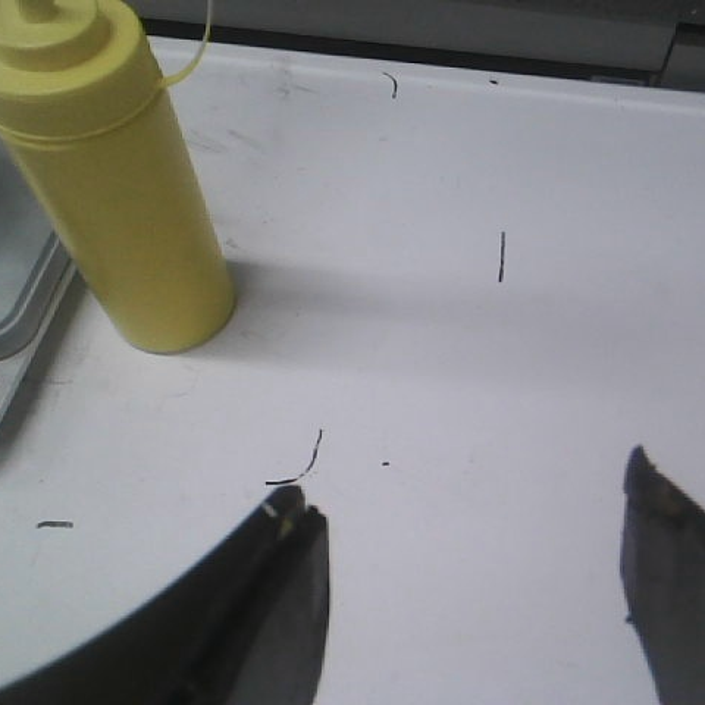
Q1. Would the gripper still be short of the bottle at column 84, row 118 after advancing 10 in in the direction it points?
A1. nope

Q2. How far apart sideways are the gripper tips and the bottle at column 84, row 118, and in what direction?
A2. left by 5.2 in

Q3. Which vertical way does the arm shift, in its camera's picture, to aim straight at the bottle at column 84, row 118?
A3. up

